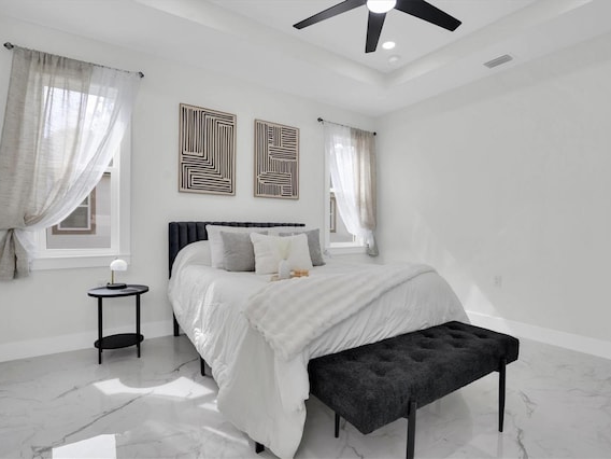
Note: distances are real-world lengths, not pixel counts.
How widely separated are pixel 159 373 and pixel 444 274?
10.6 ft

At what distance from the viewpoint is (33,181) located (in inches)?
111

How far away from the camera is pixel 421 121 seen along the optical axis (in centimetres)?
450

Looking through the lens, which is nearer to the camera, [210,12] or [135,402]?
[135,402]

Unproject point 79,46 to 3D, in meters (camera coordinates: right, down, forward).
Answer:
(-1.92, -1.55, 3.07)

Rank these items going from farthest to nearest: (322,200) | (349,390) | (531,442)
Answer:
1. (322,200)
2. (531,442)
3. (349,390)

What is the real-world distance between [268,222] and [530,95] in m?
3.01

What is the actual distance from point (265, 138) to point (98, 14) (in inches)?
72.5

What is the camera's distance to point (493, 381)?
7.97 feet

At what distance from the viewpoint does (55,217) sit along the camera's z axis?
114 inches

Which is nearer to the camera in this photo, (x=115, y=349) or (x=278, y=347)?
(x=278, y=347)

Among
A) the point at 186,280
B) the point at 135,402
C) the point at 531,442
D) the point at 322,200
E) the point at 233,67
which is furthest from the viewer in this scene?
the point at 322,200

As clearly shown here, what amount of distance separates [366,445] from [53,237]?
3.02 m

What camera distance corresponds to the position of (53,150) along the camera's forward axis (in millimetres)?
2898

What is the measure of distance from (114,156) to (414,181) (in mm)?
3433

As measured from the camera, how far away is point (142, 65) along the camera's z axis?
336 cm

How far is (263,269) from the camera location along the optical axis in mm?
2836

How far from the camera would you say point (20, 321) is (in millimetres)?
2878

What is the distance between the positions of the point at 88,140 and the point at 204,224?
1.20 m

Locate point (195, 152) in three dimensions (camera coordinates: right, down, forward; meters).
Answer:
(-1.11, -0.78, 3.62)

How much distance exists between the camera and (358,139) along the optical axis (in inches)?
193

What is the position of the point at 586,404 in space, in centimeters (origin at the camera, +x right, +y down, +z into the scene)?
(172, 107, 210)
